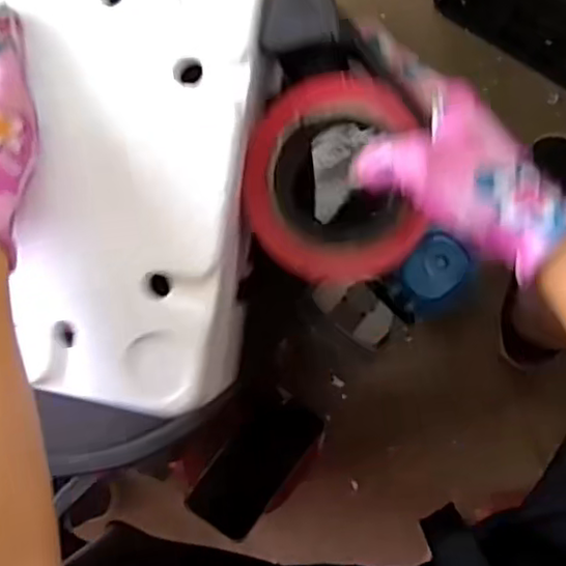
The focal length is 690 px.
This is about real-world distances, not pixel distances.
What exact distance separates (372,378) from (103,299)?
468 millimetres

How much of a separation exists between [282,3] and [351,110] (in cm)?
6.8

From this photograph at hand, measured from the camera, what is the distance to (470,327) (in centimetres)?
76.5

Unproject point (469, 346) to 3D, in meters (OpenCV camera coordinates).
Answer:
(0.209, 0.072, 0.769)

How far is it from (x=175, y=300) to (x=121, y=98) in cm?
11.5

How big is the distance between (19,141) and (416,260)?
31.4 cm

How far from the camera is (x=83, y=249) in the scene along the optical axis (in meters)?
0.393

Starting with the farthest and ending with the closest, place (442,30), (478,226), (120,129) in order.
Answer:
1. (442,30)
2. (120,129)
3. (478,226)

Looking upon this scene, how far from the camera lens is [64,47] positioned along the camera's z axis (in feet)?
1.292

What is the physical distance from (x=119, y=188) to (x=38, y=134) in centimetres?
5.7

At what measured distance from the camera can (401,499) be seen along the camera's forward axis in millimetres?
795

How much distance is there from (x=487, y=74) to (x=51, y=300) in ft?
1.858

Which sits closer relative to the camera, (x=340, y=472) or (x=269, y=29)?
(x=269, y=29)

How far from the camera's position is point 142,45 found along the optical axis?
38.9 centimetres

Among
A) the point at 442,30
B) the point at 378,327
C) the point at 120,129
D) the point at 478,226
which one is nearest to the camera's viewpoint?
the point at 478,226

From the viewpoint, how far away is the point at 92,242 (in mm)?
392

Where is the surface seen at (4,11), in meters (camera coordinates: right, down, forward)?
(-0.155, -0.151, 0.393)

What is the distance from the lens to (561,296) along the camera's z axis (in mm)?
349

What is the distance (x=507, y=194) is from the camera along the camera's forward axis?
34.1cm

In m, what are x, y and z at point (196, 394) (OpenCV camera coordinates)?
(-0.049, 0.063, 0.392)

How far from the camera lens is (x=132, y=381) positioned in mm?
390

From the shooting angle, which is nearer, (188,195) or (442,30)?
(188,195)
